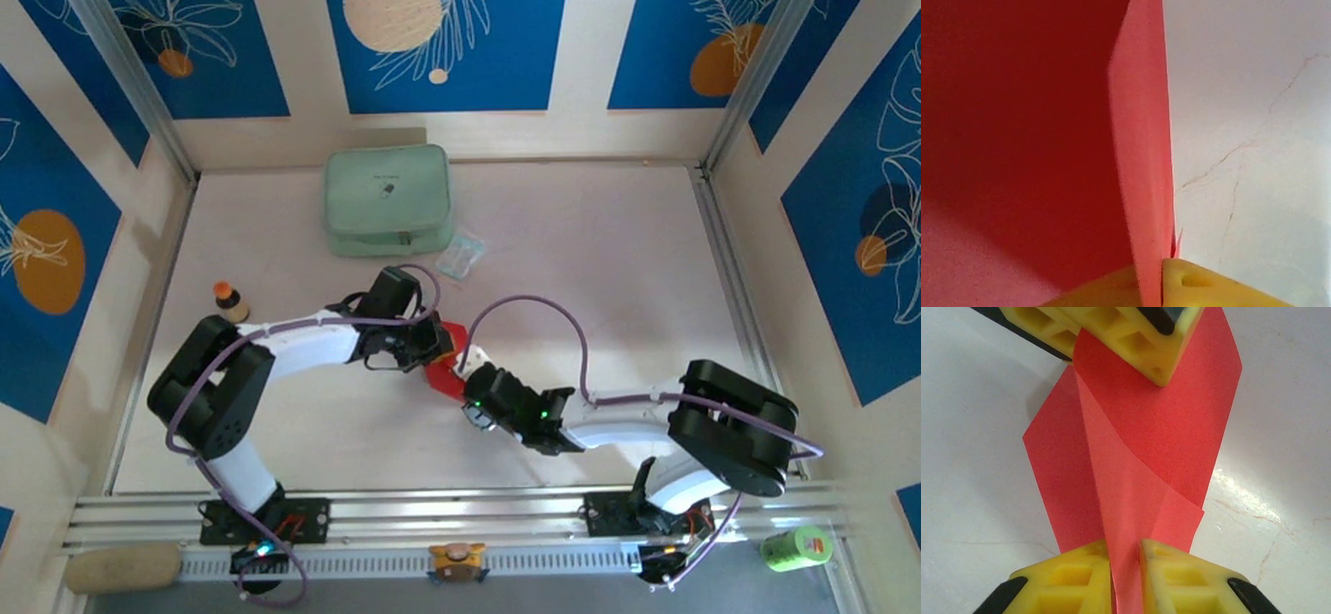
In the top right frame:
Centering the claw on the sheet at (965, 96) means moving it 4.1 centimeters left and 3.6 centimeters up.
